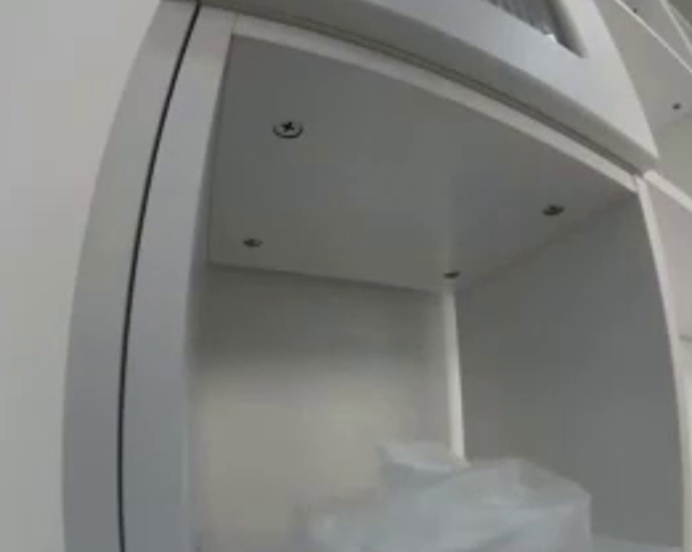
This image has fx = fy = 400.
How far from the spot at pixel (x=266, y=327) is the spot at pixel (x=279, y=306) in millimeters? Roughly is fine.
24mm.
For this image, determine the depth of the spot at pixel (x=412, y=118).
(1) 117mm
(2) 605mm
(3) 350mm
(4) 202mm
4
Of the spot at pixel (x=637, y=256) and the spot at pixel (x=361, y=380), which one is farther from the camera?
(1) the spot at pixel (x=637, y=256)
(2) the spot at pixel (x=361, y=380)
2
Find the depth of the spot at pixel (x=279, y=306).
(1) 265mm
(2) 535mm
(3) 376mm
3
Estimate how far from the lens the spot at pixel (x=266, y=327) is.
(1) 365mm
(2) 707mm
1
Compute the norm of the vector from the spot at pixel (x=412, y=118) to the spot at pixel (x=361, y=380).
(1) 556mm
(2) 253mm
2
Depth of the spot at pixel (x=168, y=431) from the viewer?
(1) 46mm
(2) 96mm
2
